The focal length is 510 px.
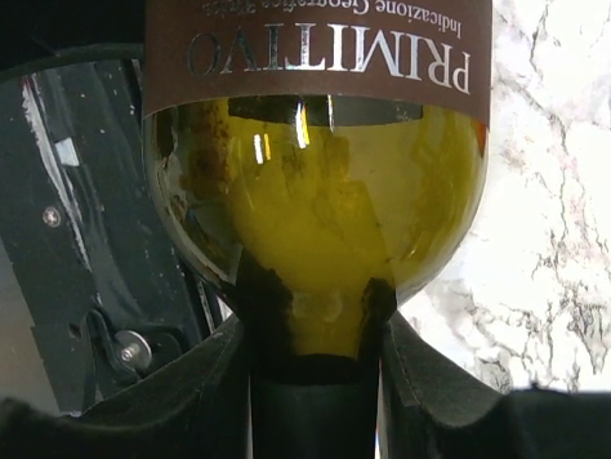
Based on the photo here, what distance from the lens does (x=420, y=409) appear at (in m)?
0.068

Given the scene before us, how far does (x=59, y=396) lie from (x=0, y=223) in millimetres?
126

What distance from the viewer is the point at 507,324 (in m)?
0.260

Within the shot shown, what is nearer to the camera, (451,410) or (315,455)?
(451,410)

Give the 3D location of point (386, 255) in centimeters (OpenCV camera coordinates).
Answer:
(1.5, 0.5, 9.1)

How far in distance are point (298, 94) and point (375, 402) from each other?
6.8cm

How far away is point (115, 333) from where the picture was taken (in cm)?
33.6

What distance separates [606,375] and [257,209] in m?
0.246

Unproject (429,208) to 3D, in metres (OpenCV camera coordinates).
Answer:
(0.022, -0.004, 0.090)

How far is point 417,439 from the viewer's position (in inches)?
2.66

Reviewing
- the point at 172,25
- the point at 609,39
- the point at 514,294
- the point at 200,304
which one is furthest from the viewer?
the point at 200,304

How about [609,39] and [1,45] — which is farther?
[609,39]

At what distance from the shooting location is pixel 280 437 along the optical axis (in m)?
0.103

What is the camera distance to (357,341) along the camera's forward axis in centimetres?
10.2

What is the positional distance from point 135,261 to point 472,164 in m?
0.264

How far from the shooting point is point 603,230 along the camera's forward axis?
0.768ft

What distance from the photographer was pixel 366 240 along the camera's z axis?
0.089m

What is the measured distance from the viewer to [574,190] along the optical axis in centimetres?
23.4

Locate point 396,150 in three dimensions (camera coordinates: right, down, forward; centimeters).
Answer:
(1.5, -1.3, 8.4)

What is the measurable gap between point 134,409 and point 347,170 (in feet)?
0.159

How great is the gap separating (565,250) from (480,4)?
0.186m

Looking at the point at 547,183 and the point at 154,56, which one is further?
the point at 547,183

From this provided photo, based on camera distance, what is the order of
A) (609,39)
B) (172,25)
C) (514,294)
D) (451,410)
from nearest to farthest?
(451,410), (172,25), (609,39), (514,294)
